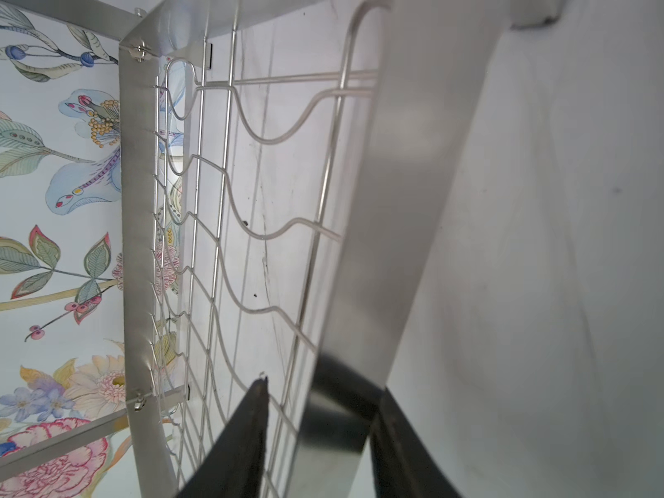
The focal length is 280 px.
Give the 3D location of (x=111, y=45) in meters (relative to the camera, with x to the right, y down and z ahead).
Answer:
(-0.251, -0.216, 0.291)

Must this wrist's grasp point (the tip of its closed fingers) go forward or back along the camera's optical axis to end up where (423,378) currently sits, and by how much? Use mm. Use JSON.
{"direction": "forward", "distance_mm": 22}

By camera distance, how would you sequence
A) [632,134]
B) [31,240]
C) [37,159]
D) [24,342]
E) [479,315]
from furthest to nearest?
[24,342]
[31,240]
[37,159]
[479,315]
[632,134]

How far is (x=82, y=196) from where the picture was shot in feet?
1.059

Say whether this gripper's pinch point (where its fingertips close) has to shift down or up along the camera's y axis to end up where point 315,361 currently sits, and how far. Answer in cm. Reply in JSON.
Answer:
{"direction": "up", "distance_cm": 1.9}

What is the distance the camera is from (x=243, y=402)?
81 mm

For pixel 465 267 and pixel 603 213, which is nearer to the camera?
pixel 603 213

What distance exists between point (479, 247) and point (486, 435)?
0.061 m

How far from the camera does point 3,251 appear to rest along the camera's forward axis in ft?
0.961

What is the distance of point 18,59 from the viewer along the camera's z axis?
0.250 metres

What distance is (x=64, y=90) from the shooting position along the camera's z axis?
0.916 feet

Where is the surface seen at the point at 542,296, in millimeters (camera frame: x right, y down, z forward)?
(61, 13, 87)

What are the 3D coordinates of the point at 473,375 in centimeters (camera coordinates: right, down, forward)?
(5.0, 4.2, 10.4)

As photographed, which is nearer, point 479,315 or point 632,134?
point 632,134

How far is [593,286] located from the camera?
0.079 meters

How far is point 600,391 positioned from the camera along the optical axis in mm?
81

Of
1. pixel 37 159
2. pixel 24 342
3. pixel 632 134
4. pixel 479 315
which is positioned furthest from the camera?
pixel 24 342

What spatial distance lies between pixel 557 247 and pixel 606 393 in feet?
0.121

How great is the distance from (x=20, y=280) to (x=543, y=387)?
1.609 feet

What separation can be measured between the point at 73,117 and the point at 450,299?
417 mm

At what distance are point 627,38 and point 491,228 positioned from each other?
5.1 centimetres

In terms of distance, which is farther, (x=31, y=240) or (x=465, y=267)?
(x=31, y=240)

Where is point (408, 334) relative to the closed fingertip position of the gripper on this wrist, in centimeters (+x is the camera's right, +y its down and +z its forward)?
(3.9, -1.3, 2.5)

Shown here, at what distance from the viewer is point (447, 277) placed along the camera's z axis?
0.350 ft

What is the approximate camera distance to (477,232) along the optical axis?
3.84 inches

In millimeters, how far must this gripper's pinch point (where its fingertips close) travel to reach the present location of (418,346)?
49

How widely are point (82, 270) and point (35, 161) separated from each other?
0.442 feet
